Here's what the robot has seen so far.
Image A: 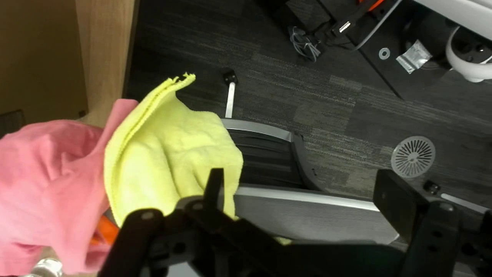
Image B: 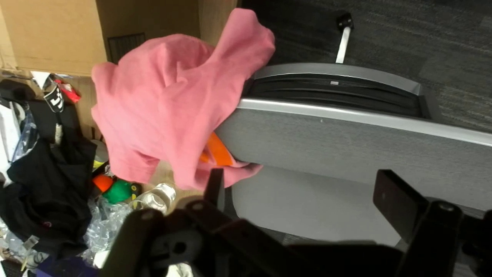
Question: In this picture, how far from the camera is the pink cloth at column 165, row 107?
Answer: 21.7 centimetres

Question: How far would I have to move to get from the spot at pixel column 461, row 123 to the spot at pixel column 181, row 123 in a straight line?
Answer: 131.0 centimetres

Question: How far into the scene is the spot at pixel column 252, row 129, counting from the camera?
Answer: 23.2 centimetres

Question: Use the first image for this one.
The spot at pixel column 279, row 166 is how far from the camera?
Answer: 70.8 centimetres

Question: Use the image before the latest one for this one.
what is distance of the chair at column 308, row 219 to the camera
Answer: 28.0 centimetres

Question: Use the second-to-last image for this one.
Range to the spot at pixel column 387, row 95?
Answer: 133.5 centimetres

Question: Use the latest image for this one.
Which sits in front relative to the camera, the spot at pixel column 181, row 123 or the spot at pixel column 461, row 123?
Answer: the spot at pixel column 181, row 123

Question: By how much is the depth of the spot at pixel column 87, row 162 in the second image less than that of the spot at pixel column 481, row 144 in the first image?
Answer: 71.0 centimetres

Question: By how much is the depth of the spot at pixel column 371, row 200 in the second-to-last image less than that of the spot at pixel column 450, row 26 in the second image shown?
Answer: 74.3 centimetres

